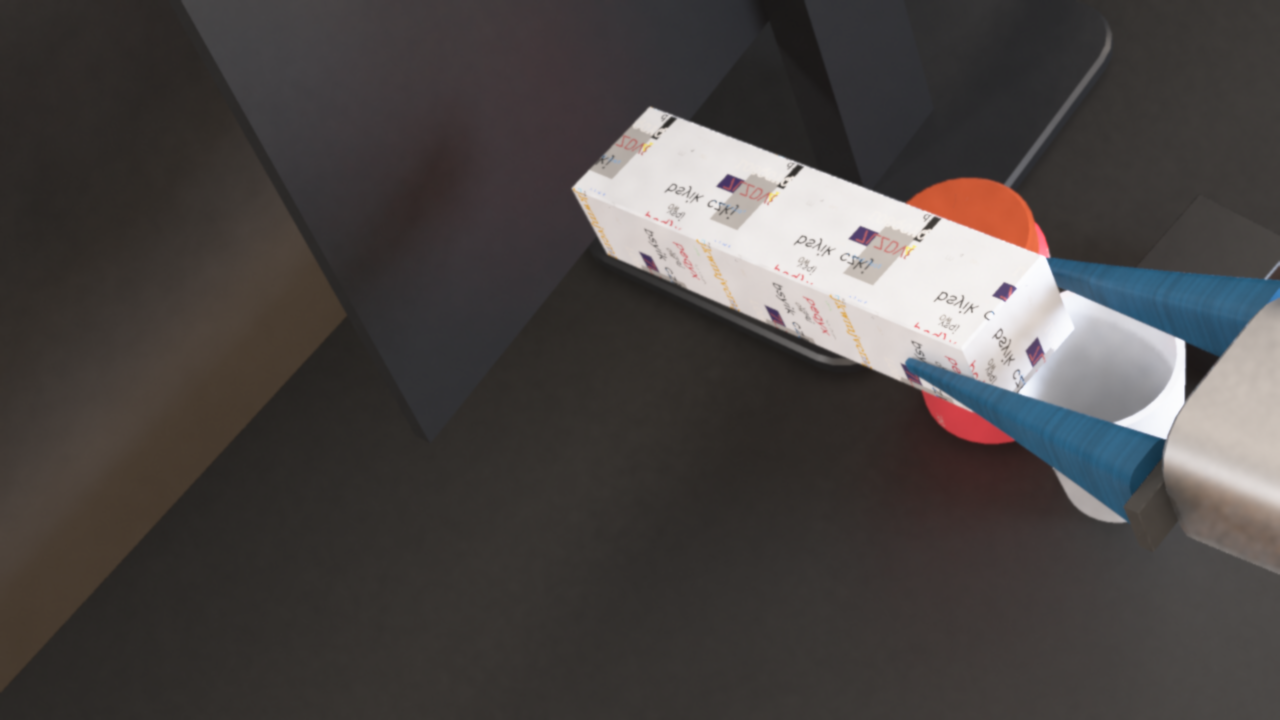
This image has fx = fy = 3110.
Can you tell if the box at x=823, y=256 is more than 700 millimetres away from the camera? yes
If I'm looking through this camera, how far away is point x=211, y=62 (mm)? ~1048 millimetres
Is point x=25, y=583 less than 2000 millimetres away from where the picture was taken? yes
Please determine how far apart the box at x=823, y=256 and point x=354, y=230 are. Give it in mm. ~196 millimetres
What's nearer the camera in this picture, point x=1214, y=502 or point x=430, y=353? point x=1214, y=502
